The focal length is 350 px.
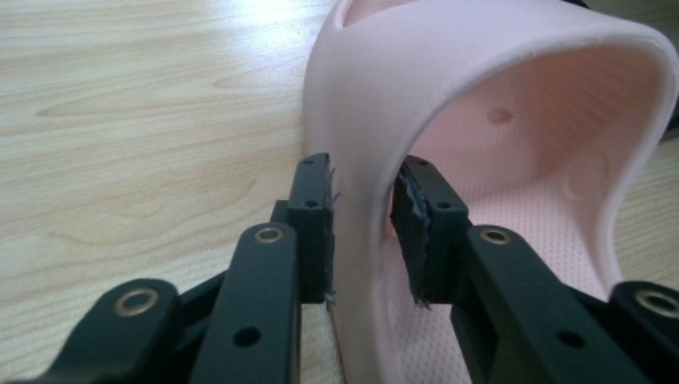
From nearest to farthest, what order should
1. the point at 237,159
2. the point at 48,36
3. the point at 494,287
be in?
the point at 494,287 → the point at 237,159 → the point at 48,36

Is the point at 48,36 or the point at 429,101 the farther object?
the point at 48,36

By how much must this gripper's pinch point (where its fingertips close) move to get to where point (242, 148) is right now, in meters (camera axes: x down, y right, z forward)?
(-0.021, -0.052, 0.040)

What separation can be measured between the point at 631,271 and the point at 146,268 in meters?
0.192

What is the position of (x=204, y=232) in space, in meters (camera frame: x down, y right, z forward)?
(0.015, -0.051, 0.131)

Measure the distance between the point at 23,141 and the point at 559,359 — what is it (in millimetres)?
192

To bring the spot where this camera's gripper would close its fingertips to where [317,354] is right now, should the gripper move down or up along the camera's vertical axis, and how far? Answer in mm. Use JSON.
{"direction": "down", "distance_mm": 52}

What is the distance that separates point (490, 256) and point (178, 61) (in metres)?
0.174

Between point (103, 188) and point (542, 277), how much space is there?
150mm

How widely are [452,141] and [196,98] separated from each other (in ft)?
0.394

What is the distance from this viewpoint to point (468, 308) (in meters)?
0.075

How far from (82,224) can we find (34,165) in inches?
1.42

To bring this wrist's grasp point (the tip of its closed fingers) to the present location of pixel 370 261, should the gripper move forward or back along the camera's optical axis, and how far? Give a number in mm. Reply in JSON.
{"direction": "back", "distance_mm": 24}

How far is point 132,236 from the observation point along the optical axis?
5.02 inches

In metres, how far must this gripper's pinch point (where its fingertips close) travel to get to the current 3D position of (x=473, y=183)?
0.056

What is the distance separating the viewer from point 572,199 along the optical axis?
12.8cm

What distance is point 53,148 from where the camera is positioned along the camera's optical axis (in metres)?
0.142

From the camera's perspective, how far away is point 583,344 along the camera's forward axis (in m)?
0.049

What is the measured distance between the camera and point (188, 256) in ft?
0.413

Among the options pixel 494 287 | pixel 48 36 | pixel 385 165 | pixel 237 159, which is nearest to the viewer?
pixel 494 287

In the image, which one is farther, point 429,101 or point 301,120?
point 301,120

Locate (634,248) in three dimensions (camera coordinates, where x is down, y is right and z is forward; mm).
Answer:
(25, 128, 150)

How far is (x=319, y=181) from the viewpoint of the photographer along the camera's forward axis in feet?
0.297

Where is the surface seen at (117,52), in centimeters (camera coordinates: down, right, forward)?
(-7.1, -11.2, 17.4)

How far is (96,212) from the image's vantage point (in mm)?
130

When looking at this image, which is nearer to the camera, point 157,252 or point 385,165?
point 385,165

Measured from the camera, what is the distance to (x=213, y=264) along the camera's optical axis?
12.5cm
